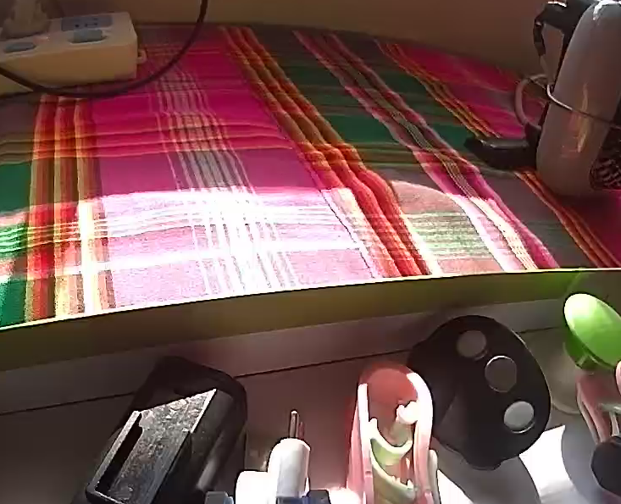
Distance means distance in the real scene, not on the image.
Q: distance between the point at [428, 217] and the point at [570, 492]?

5.5 inches.

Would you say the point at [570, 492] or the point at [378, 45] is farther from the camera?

The point at [378, 45].

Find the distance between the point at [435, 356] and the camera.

6.1 inches.

